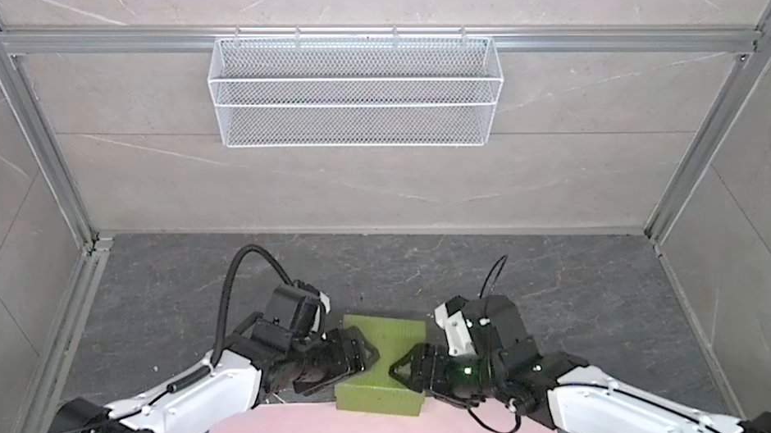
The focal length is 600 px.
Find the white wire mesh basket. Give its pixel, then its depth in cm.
(403, 98), 95.4 cm
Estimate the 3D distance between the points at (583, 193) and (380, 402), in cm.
63.7
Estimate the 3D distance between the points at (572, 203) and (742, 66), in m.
0.362
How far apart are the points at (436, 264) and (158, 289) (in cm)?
54.2
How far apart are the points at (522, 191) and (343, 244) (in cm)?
37.3
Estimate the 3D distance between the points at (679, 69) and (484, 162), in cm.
34.8
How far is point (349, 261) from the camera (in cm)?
118.7
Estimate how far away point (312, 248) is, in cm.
120.6
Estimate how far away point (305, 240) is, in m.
1.213
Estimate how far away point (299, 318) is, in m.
0.736
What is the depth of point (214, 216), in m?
1.236
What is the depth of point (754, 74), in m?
0.966
